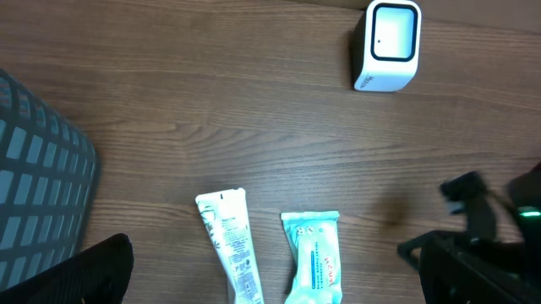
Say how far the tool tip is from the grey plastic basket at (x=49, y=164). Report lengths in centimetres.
27.8
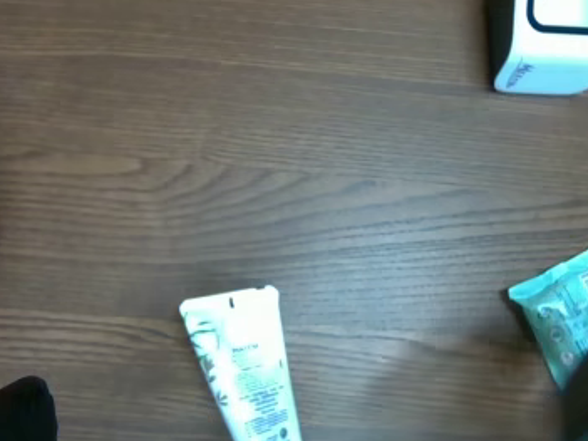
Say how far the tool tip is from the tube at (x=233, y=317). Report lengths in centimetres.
30.2
